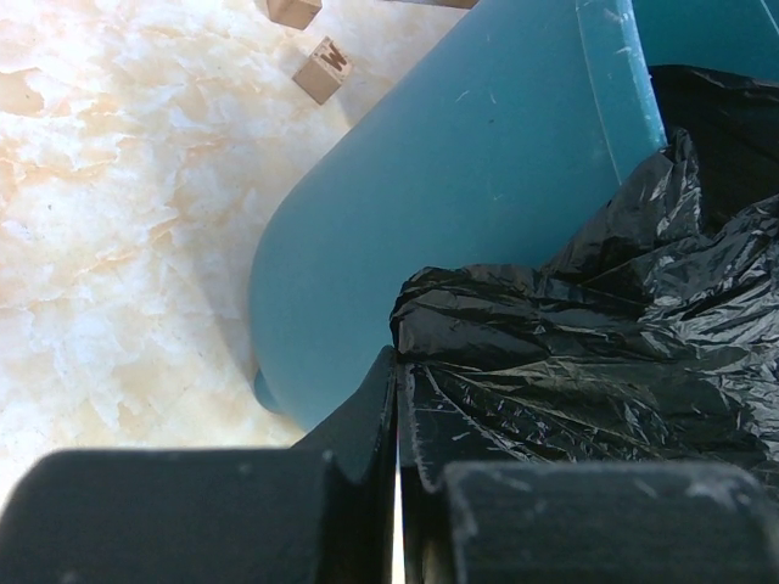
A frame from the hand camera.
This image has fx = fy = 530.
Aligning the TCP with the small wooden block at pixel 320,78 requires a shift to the left.
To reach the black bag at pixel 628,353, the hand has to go right.
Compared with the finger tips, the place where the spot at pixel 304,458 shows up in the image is lower.
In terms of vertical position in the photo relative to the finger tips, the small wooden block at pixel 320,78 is further up.
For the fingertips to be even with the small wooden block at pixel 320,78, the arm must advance 11.6 in.
